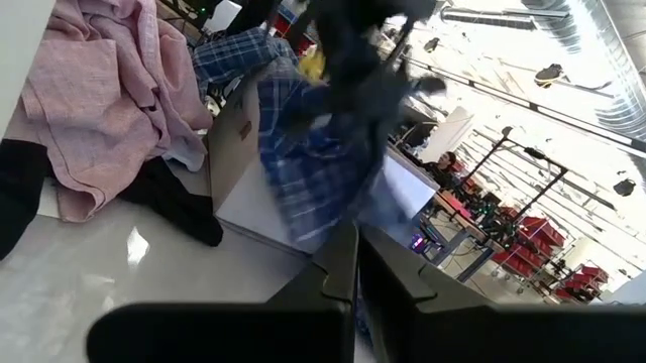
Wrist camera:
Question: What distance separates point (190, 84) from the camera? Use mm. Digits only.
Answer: 429

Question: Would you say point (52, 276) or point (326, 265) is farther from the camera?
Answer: point (52, 276)

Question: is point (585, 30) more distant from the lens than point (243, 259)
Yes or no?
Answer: yes

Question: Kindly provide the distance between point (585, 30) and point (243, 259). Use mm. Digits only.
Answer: 3235

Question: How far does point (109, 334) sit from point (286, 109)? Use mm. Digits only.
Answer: 327

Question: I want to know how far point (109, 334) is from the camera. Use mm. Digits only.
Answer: 35

